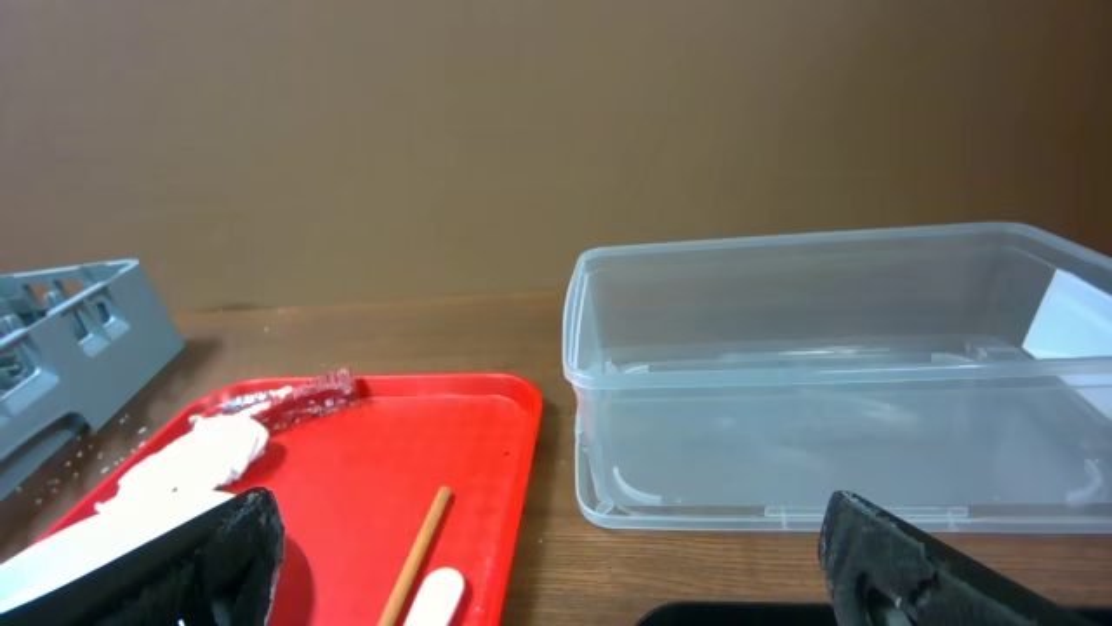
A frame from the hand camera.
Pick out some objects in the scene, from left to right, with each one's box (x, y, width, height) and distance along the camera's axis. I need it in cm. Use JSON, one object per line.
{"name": "gray plastic basket", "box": [0, 259, 182, 238], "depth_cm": 43.8}
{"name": "red plastic tray", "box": [47, 374, 495, 252], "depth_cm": 37.3}
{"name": "crumpled white tissue", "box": [96, 402, 173, 111], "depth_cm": 38.2}
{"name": "wooden stick", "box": [379, 487, 73, 139], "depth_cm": 29.2}
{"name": "clear plastic container", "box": [563, 224, 549, 308], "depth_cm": 25.2}

